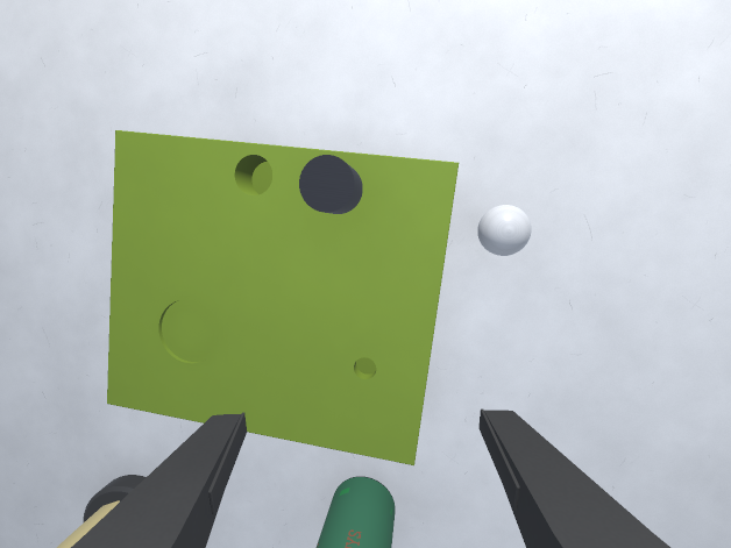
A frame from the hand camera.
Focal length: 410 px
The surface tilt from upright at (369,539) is 0 degrees.
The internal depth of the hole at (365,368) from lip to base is 0.009 metres.
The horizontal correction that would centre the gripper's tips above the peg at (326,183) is 0.085 metres.
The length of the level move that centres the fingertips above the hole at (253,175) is 0.122 metres.
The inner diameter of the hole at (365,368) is 0.014 metres.
